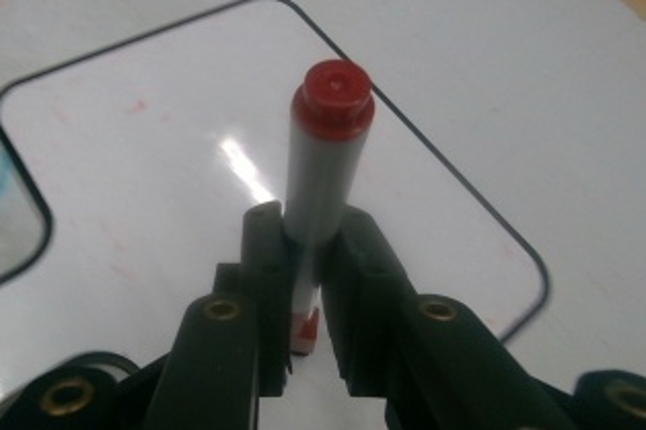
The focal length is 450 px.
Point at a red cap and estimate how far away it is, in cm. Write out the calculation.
Pixel: (332, 103)
Endpoints: (293, 99), (371, 99)
Size in pixels = 371 − 293 = 78 px
Physical size ≈ 1.2 cm
Distance = focal length × physical size ÷ size in pixels = 450 × 1.2 ÷ 78 = 6.9 cm
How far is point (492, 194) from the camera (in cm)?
20.7
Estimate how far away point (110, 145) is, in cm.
18.6
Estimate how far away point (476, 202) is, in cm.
20.2
